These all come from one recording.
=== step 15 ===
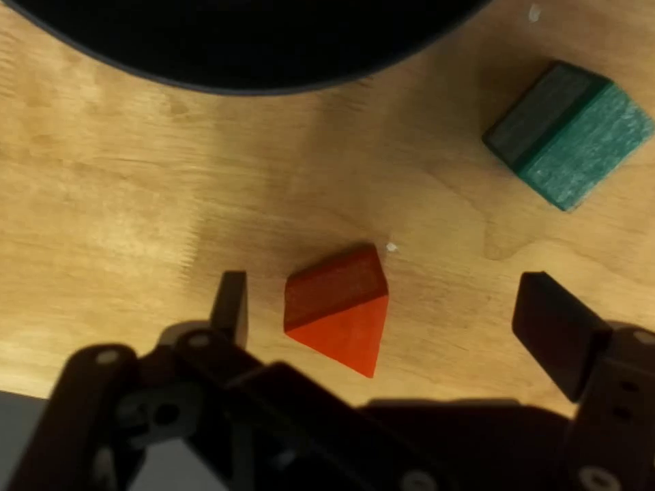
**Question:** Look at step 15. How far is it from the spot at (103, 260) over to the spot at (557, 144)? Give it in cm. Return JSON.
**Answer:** {"answer_cm": 19.2}

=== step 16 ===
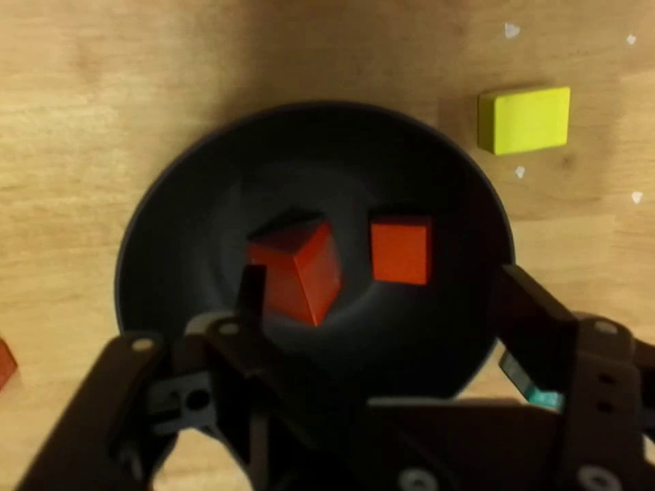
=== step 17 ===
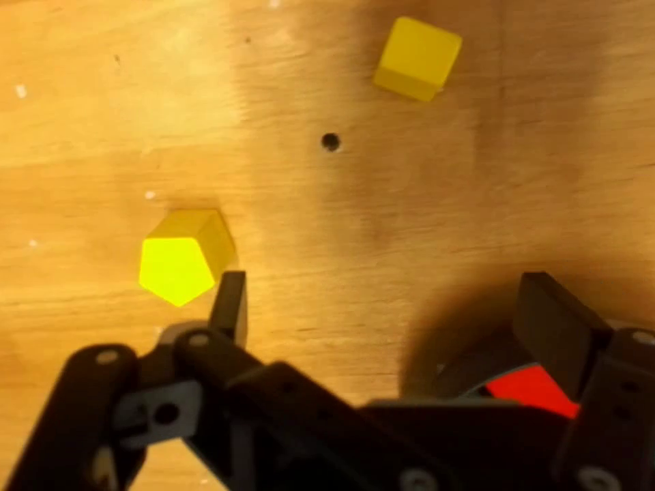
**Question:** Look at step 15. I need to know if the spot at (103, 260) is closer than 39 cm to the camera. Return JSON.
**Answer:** {"answer": true}

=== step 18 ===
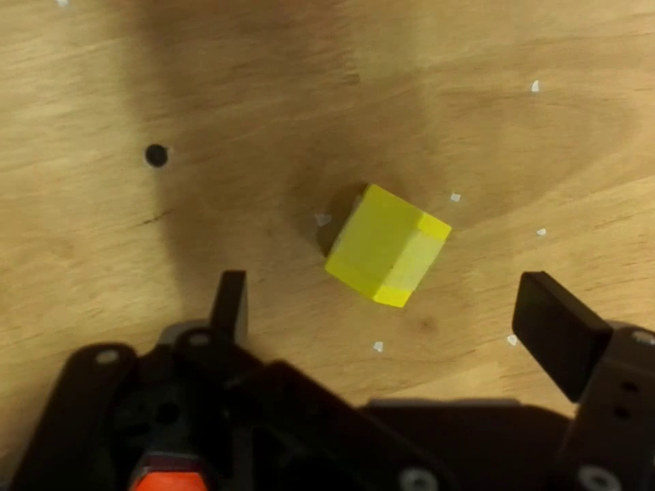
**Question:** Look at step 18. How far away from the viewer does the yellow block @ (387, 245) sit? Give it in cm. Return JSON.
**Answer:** {"answer_cm": 20.1}

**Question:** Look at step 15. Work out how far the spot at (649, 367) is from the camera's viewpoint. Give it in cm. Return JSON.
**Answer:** {"answer_cm": 10.5}

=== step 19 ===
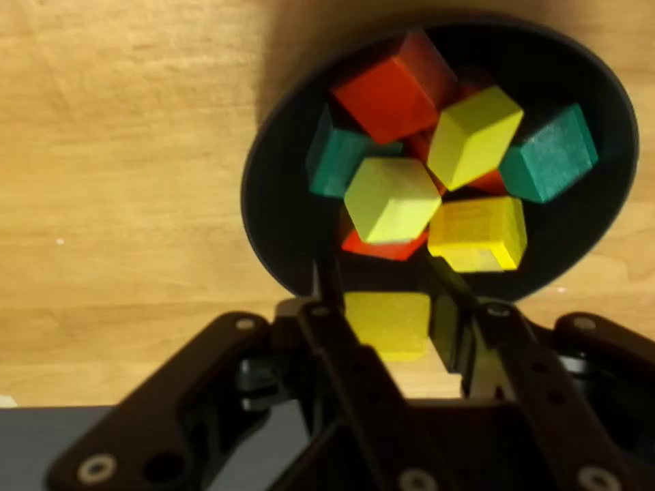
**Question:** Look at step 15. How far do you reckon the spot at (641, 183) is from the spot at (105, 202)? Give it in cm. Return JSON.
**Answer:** {"answer_cm": 23.1}

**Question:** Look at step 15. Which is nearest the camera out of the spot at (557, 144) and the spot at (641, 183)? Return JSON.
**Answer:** {"answer": "spot at (557, 144)"}

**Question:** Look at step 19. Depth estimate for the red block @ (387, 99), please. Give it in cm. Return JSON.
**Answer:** {"answer_cm": 21.2}

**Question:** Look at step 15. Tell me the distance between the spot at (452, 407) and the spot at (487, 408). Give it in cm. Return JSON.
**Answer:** {"answer_cm": 0.6}

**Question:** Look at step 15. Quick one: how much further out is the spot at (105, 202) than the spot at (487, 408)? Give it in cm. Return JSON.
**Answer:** {"answer_cm": 11.4}

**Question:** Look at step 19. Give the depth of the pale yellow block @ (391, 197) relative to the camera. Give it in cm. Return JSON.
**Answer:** {"answer_cm": 22.8}

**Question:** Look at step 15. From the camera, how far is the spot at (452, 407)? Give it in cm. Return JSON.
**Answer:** {"answer_cm": 9.7}

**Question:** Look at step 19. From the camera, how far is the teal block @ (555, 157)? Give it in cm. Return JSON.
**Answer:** {"answer_cm": 22.9}

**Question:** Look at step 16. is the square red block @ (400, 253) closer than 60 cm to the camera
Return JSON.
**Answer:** {"answer": true}

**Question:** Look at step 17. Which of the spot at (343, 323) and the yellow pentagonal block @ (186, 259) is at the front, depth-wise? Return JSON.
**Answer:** {"answer": "yellow pentagonal block @ (186, 259)"}

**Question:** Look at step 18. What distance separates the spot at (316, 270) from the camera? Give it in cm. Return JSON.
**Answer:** {"answer_cm": 23.0}

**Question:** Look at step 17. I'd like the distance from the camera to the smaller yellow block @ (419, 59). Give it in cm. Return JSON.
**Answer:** {"answer_cm": 21.0}

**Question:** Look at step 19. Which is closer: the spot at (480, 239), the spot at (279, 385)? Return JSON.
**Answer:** {"answer": "spot at (279, 385)"}

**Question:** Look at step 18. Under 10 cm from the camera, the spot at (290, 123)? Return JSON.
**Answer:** {"answer": false}

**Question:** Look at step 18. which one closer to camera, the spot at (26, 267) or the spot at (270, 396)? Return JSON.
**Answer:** {"answer": "spot at (270, 396)"}

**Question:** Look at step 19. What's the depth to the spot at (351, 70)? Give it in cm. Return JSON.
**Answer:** {"answer_cm": 21.5}

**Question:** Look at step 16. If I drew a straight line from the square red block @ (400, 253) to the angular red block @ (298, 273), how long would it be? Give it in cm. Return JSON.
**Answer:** {"answer_cm": 5.7}

